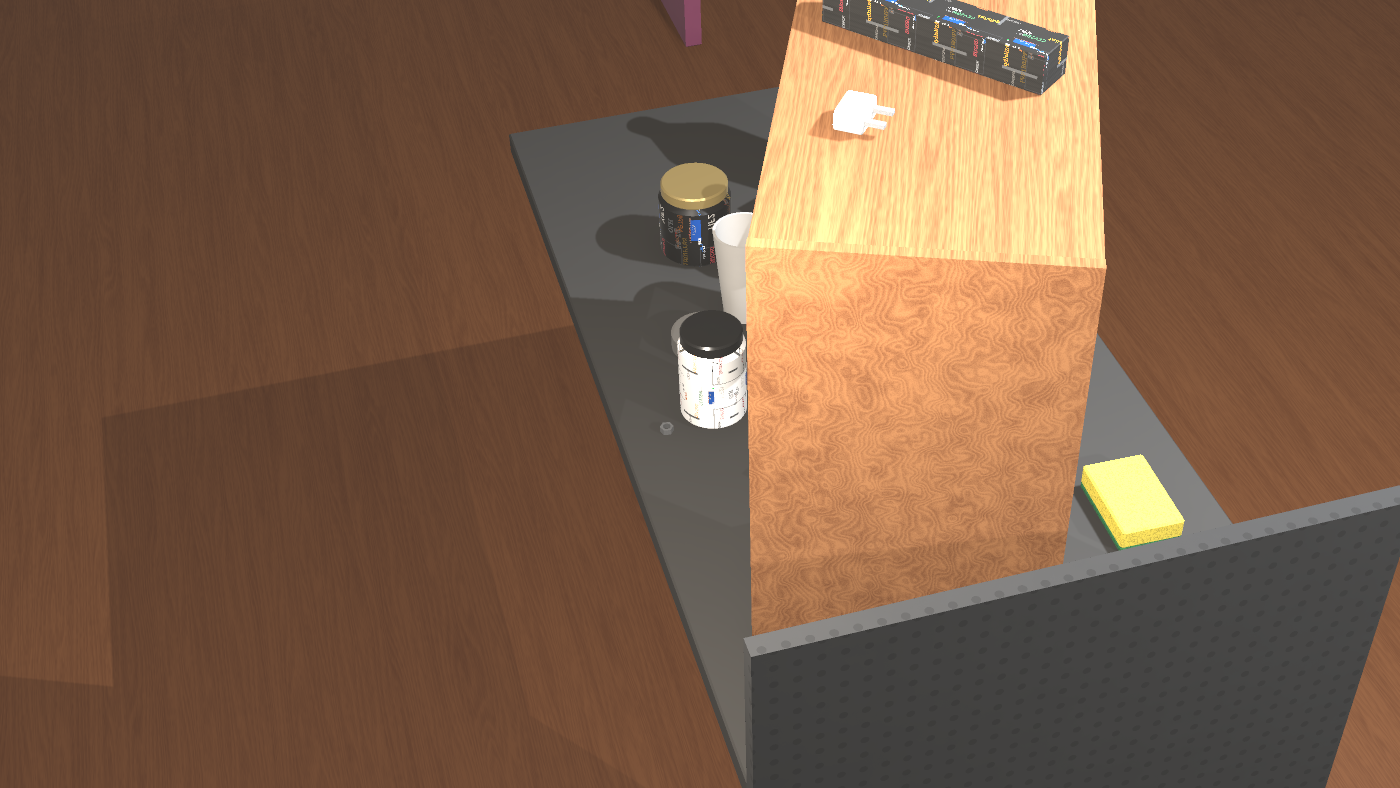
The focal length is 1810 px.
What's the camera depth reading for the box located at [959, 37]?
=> ~1.58 meters
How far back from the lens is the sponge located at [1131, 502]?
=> ~1.79 meters
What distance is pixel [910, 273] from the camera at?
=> ~1.40 meters
